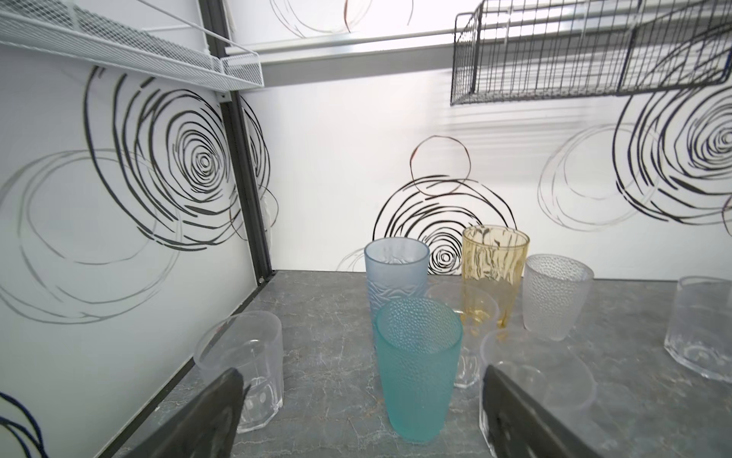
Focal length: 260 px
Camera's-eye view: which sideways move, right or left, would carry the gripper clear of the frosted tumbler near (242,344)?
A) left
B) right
B
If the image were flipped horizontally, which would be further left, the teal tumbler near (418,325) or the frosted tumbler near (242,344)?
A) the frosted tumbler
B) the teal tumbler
B
